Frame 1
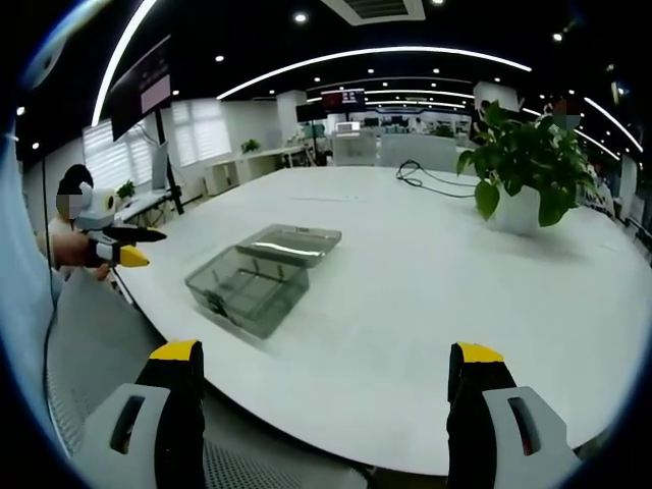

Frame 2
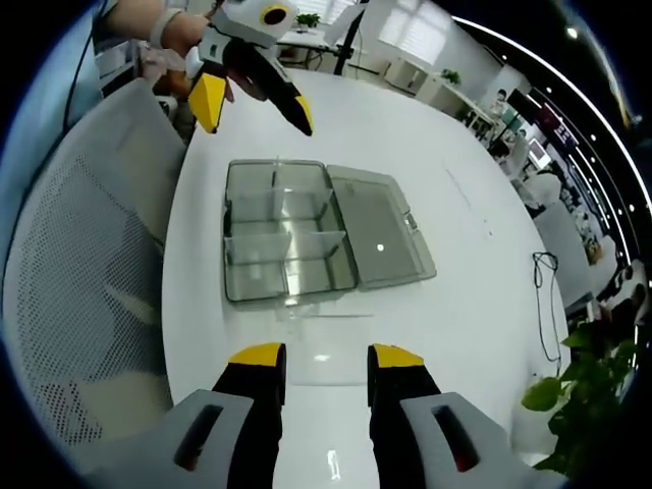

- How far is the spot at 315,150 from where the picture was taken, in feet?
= 1.1
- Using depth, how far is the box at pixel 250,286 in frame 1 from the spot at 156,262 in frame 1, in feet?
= 1.1
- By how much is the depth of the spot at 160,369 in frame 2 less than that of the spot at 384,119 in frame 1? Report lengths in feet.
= 16.6
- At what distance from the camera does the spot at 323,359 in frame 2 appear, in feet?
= 0.6
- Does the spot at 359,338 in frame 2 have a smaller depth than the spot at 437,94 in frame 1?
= yes
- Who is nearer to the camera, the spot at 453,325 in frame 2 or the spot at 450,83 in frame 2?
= spot at 453,325 in frame 2
